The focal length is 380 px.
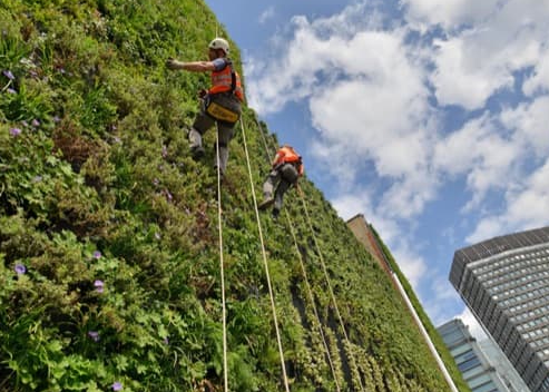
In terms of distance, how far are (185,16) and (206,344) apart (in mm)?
7159

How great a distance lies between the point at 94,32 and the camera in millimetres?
4350

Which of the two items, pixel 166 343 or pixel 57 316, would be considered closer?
pixel 57 316

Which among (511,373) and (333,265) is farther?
(511,373)

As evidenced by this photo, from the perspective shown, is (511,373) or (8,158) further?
(511,373)

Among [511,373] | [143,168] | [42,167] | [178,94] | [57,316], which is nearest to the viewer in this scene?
[57,316]

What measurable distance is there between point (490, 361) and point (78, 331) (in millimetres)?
68744

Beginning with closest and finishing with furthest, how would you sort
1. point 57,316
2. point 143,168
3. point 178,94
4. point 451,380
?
1. point 57,316
2. point 143,168
3. point 178,94
4. point 451,380

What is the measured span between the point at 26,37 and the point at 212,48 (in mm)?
2659

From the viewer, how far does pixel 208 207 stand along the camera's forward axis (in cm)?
466

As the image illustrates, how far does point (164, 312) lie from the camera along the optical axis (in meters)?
2.75

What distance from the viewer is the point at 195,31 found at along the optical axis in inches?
305

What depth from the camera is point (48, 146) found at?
8.95ft

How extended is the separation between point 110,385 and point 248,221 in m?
3.56

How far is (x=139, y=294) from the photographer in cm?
260

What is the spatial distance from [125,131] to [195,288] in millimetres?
1715

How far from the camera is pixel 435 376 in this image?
1085 centimetres

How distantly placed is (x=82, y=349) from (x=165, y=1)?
702 cm

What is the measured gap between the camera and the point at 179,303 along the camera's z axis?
9.71ft

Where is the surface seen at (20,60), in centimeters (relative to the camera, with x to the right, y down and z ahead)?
(-209, -111, 295)

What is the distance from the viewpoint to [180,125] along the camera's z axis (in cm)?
517

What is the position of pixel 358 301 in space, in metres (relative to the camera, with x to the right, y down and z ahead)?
(1.89, 2.40, 8.74)

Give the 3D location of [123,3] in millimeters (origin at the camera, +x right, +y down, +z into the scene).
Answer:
(-2218, -2809, 5321)
